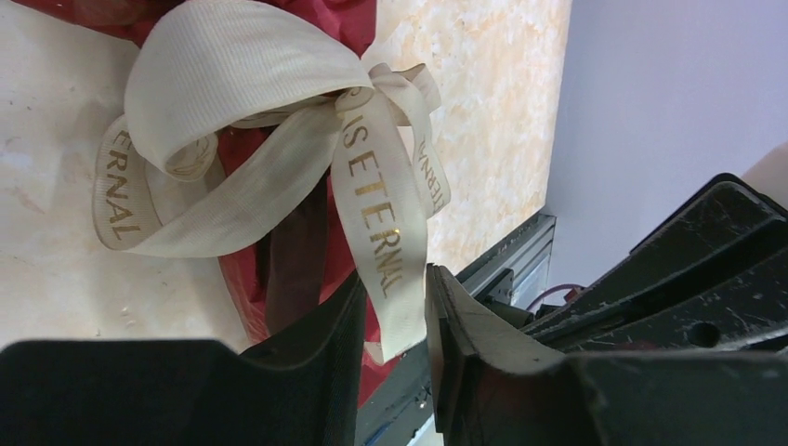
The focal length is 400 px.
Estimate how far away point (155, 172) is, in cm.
16.7
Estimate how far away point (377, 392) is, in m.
0.355
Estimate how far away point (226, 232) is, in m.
0.140
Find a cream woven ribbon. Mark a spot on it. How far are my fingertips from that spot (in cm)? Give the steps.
Where the fingertips would meet: pixel (400, 275), depth ≈ 14.9 cm
Cream woven ribbon: pixel (239, 67), depth ≈ 8.3 cm
Forward = object depth - fingertip depth = 8.3 - 14.9 = -6.6 cm
Right of the fingertips ≈ -3.4 cm
Down from the fingertips ≈ -5.2 cm
Total distance = sqrt(forward^2 + right^2 + down^2) = sqrt((-6.6)^2 + (-3.4)^2 + (-5.2)^2) = 9.1 cm
